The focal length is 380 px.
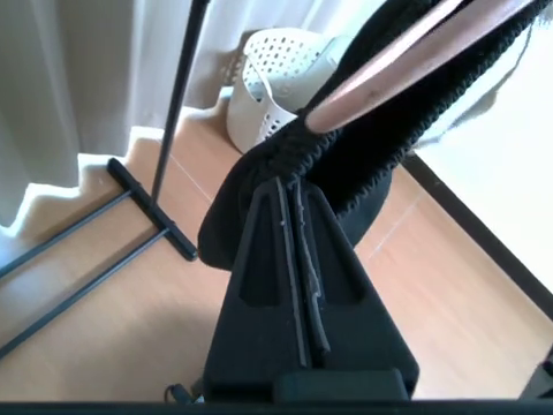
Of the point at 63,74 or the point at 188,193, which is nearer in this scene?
the point at 63,74

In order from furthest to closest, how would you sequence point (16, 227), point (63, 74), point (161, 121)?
point (161, 121), point (16, 227), point (63, 74)

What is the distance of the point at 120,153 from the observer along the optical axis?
3.732 ft

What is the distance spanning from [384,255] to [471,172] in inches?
19.06

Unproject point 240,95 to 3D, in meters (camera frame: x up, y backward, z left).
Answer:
(0.360, -1.193, 0.119)

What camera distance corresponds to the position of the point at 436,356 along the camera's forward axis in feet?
4.197

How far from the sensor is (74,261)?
1002 mm

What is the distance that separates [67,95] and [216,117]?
0.627 metres

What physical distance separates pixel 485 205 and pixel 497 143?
0.876 feet

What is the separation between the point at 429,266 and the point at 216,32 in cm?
110.8

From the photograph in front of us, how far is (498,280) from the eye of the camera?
5.096 ft

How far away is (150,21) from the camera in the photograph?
822mm

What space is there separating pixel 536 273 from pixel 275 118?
1215 mm

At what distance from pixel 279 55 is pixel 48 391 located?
1.246 metres

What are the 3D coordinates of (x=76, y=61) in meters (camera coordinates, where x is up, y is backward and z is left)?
(0.317, -0.789, 0.435)

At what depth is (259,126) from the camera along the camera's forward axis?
1198 mm

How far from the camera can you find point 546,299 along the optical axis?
60.05 inches

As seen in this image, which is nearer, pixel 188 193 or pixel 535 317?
pixel 188 193

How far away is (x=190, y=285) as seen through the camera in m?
1.094

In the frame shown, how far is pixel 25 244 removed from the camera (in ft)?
3.195

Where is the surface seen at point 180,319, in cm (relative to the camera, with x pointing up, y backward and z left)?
(-31.5, -104.1, 27.2)

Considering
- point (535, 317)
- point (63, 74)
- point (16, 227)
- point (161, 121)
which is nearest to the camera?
point (63, 74)

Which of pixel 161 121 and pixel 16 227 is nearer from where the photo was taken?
pixel 16 227
